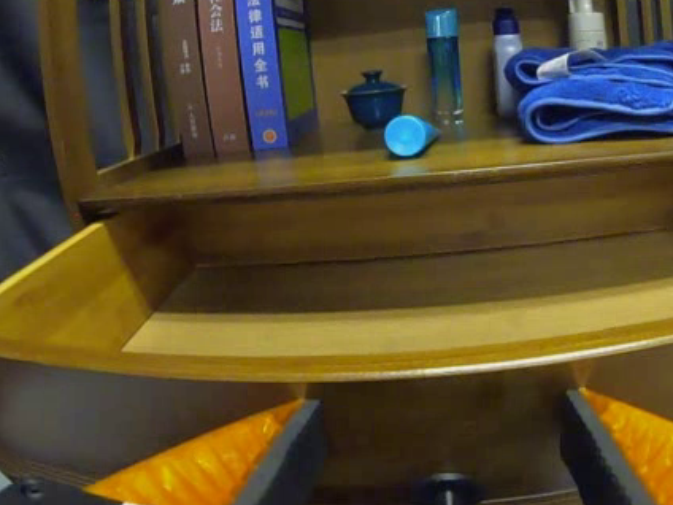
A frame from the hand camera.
Question: How much distance lies between the drawer located at [443, 358] and point [378, 197], point to point? In mm, please. Reply in plain English.
Answer: From the drawer located at [443, 358] to point [378, 197] it is 321 millimetres.

Question: Point [65, 35] and the drawer located at [443, 358]: which is further from the camera? Reply in plain English.
Answer: Of point [65, 35] and the drawer located at [443, 358], the camera is farther from point [65, 35].

Question: what is distance of point [605, 294] to the camera
In mm, please. Reply in plain English.
Answer: The image puts point [605, 294] at a depth of 347 millimetres.

Question: In this image, is point [64, 223] over 700 millimetres away from the camera? Return a boolean.
Answer: True

Question: what is distance of point [623, 121] to the camera
In mm, please. Reply in plain English.
Answer: From the look of it, point [623, 121] is 329 millimetres from the camera.

Question: How far apart are point [605, 294] and point [64, 223] in real space, point to point? In mm, please. Reply in plain English.
Answer: Measured point to point, point [605, 294] and point [64, 223] are 1234 millimetres apart.

Question: I'd like to know the distance between point [65, 35] and point [656, 391]. In mm, please. Reply in plain English.
Answer: The Euclidean distance from point [65, 35] to point [656, 391] measures 433 millimetres.

